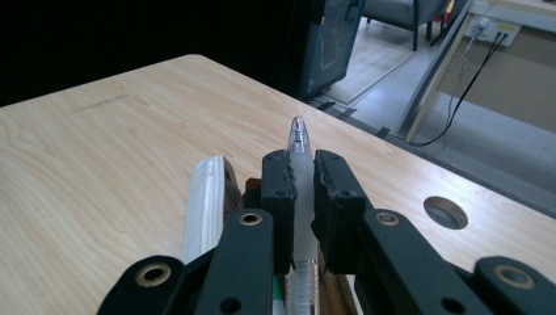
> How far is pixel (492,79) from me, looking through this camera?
119.8 centimeters
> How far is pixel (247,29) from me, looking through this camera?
122.8 centimeters
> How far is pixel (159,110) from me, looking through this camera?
43.0 centimeters
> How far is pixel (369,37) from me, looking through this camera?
294.0 centimeters
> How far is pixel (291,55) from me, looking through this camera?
132.4 centimeters
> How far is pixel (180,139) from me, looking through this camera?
38.3 centimeters
